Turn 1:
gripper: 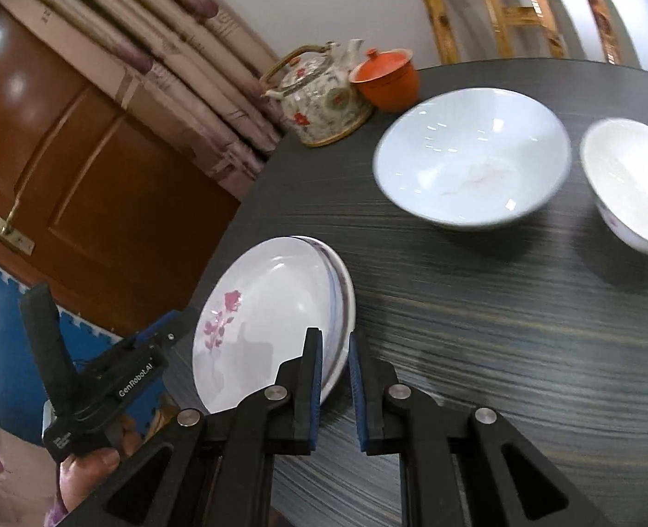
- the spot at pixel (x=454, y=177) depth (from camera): 222 millimetres
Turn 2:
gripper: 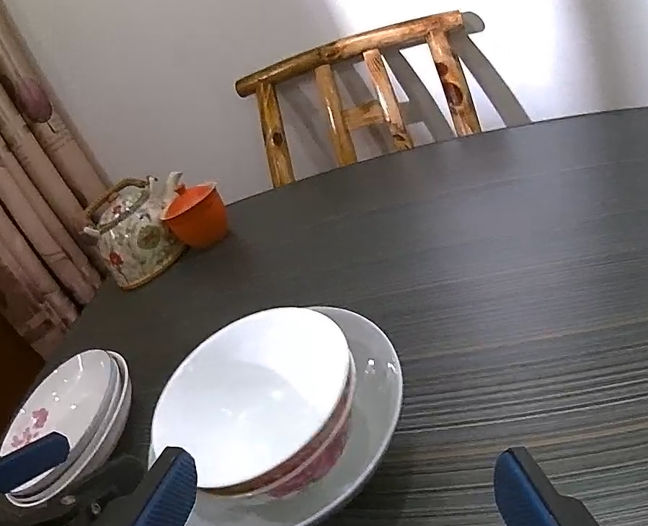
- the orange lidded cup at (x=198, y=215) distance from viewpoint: 559 millimetres
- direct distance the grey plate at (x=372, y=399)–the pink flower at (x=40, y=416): 386 millimetres
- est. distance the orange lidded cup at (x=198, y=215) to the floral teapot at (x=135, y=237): 98 millimetres
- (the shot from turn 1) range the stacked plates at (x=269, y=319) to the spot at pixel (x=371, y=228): 129 millimetres
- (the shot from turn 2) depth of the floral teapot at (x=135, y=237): 570 millimetres
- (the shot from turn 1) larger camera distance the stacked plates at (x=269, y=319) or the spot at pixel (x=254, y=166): the spot at pixel (x=254, y=166)
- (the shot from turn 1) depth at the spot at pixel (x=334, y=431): 186 millimetres
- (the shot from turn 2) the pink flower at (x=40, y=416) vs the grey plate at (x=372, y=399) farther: the pink flower
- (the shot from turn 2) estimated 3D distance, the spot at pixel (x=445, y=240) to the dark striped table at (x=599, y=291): 151 millimetres
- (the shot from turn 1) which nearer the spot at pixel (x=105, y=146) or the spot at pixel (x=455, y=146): the spot at pixel (x=455, y=146)
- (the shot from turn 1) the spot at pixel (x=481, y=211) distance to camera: 195 millimetres
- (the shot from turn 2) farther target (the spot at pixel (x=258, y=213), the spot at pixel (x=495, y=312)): the spot at pixel (x=258, y=213)
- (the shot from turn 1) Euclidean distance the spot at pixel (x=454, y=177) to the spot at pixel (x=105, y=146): 920 millimetres
